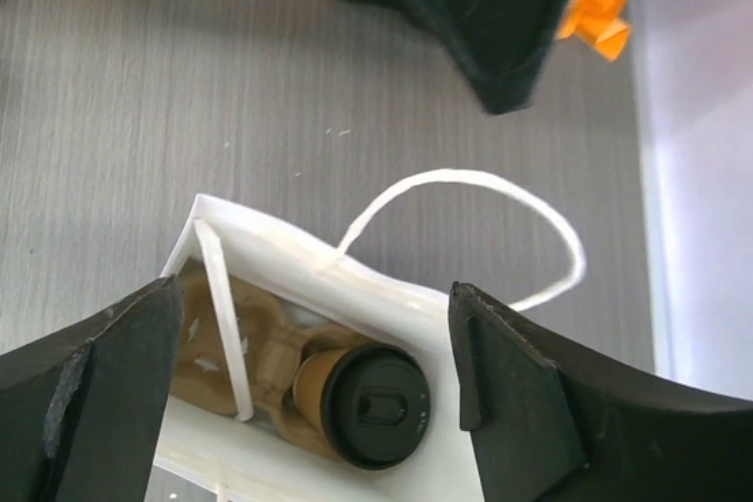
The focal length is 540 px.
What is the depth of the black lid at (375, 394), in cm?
37.5
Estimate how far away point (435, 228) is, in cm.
55.0
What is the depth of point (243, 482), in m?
0.24
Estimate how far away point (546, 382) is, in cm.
8.5
